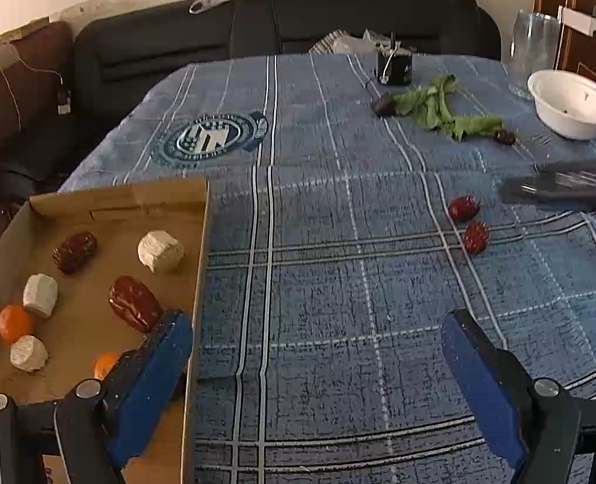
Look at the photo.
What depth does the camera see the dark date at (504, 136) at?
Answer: approx. 14.8in
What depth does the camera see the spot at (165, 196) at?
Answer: approx. 12.1in
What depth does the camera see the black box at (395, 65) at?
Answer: approx. 19.7in
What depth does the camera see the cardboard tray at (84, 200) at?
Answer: approx. 12.0in
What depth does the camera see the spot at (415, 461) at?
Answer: approx. 6.4in
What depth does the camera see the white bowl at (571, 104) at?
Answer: approx. 16.1in
